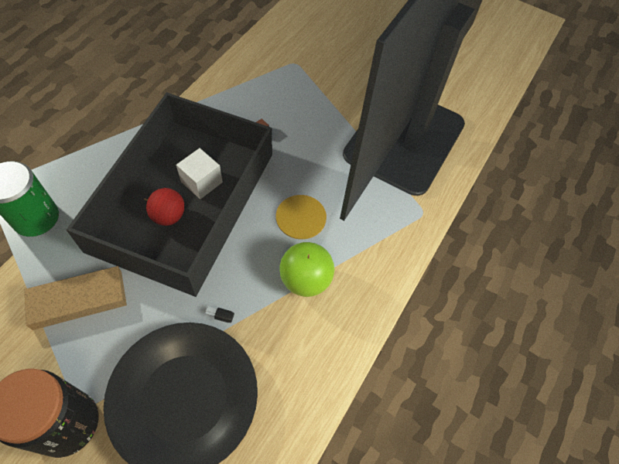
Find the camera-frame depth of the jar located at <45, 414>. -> approximately 0.56 m
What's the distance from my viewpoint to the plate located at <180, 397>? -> approximately 0.70 m
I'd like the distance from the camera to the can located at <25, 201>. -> approximately 0.74 m
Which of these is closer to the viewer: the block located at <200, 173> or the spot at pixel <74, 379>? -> the spot at pixel <74, 379>
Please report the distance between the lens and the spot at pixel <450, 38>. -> approximately 0.71 m
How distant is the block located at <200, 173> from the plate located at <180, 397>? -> approximately 0.35 m
